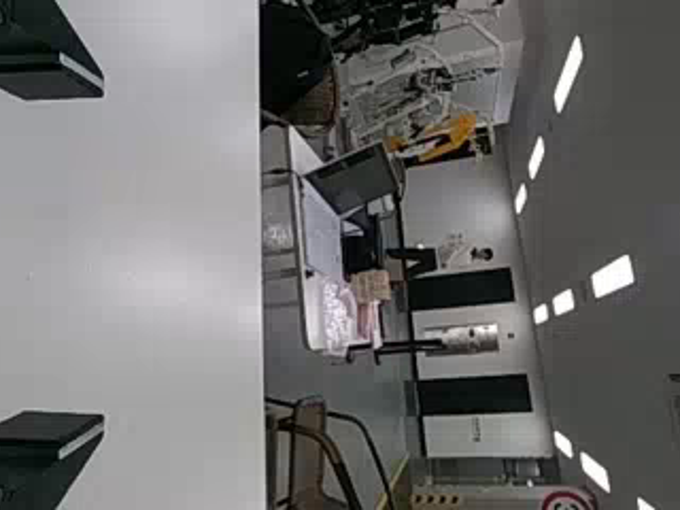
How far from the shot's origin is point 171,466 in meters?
0.386

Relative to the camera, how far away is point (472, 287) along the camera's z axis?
822.9cm

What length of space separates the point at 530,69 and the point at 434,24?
4.510 metres

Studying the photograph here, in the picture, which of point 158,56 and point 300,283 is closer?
point 158,56

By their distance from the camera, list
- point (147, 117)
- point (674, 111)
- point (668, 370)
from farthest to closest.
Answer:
point (668, 370) → point (674, 111) → point (147, 117)

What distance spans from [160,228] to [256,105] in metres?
0.332

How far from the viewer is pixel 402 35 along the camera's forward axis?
10.777ft

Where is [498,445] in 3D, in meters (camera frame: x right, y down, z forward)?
(2.829, 3.415, 8.372)

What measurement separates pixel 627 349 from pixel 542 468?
4608mm

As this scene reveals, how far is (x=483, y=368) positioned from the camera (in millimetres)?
8337

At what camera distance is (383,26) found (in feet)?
10.456

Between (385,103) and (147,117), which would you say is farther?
(385,103)

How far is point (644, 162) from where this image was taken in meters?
3.925

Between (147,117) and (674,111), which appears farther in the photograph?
(674,111)

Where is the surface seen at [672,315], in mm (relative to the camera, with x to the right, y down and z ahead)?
(2655, 485, 3772)

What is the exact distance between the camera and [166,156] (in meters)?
0.447

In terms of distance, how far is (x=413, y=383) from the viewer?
8.509m

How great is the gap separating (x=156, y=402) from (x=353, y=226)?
1267 millimetres

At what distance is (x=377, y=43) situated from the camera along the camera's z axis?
3338 mm

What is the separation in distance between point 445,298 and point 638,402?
12.707 ft

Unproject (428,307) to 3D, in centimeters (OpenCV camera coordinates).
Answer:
(157.2, 93.5, 837.0)

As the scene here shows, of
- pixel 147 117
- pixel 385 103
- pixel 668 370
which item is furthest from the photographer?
pixel 385 103

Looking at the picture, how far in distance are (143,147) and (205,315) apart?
0.577 feet
